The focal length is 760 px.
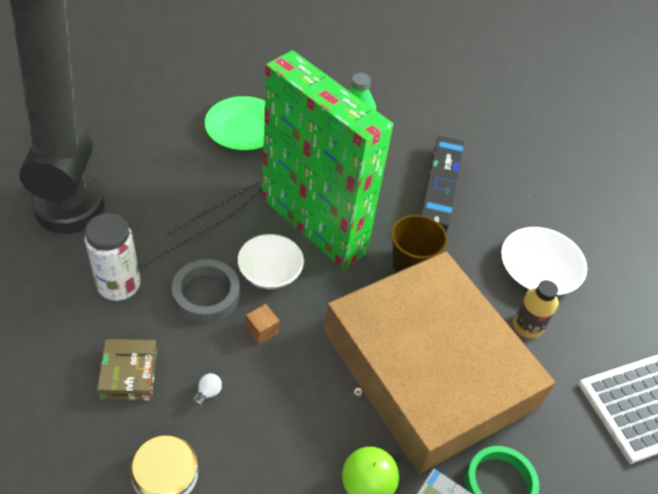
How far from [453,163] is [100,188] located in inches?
23.93

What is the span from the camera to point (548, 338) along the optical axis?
1.187 metres

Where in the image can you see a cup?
[416, 241]

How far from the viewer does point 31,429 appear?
40.13 inches

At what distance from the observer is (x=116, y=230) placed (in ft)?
3.513

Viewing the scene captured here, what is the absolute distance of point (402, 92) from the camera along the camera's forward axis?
152.2cm

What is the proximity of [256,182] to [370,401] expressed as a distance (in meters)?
0.451

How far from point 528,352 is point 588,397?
12.8 cm

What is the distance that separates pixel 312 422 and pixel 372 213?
0.328m

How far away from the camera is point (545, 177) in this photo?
1.406 metres

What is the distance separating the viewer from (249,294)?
1.188 m

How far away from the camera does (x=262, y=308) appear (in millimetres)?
1131

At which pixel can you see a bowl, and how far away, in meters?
(270, 260), 1.228 meters

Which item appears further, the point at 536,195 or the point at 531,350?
the point at 536,195

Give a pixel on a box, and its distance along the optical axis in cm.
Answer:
[322,157], 110.8 cm

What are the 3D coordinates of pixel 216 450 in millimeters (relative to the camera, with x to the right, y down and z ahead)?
(-151, 274, 1026)

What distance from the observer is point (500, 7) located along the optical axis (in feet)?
5.686

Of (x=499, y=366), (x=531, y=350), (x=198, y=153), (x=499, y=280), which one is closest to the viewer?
(x=499, y=366)

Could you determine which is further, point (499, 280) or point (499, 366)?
point (499, 280)

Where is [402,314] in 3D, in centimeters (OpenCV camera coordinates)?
(10.5, 9.7, 109.8)
